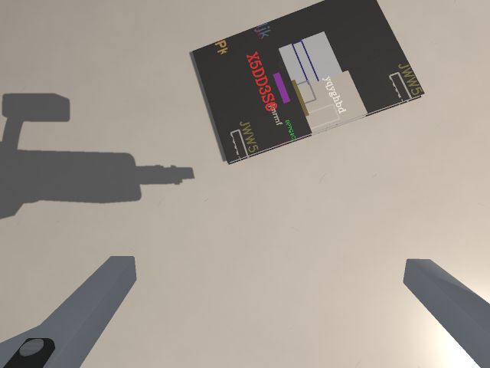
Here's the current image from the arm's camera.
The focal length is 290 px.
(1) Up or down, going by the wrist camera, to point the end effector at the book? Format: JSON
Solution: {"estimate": "up"}
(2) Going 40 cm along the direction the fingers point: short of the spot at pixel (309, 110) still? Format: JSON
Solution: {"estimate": false}
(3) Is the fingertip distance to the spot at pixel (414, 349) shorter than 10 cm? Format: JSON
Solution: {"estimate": false}
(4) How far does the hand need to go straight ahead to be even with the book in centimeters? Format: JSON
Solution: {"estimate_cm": 26.0}
